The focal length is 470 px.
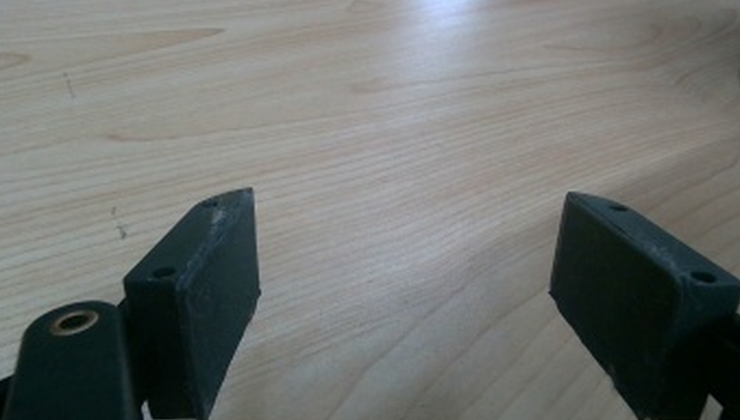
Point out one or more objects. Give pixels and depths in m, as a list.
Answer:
- table (360, 79): 0.197 m

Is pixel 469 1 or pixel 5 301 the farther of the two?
pixel 469 1

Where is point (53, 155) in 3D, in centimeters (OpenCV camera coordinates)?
(-9.8, -1.7, 14.4)

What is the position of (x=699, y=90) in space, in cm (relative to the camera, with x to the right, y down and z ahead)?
(17.1, -6.2, 24.5)

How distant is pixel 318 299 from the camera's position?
0.131m

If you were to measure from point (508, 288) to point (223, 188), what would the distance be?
0.094 meters

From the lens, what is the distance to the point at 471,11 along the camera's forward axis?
0.830ft

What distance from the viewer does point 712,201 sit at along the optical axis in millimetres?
190

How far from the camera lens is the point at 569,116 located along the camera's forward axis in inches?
8.20

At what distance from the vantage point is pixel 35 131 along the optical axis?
0.488ft

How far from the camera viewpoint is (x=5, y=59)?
166mm

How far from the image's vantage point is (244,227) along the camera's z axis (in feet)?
0.301

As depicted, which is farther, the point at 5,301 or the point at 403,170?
the point at 403,170

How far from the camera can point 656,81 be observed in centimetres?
24.2

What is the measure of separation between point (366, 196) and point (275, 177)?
31 mm

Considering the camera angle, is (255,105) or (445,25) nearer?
(255,105)

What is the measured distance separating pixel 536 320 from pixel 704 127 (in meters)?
0.155
